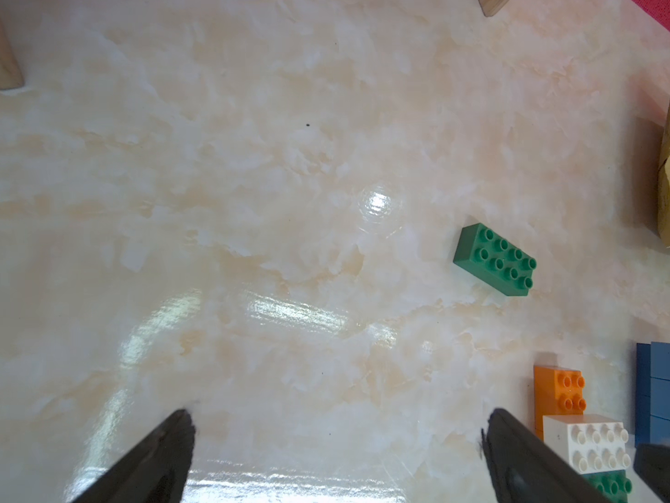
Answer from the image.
Query: What's nearer the camera in this picture, pixel <199, 406> or pixel <355, 144>? Tell me briefly.
Result: Pixel <199, 406> is in front.
Query: What's nearer the camera in this picture, pixel <25, 44> or pixel <507, 258>? Tell me briefly.
Result: Pixel <25, 44> is in front.
Query: What's nearer the camera in this picture, pixel <441, 468> or pixel <514, 448>? Tell me briefly.
Result: Pixel <514, 448> is in front.
Query: Estimate the camera's range to pixel <482, 397>. A rough figure will do. Tell me briefly.
Result: Looks like 244 mm.
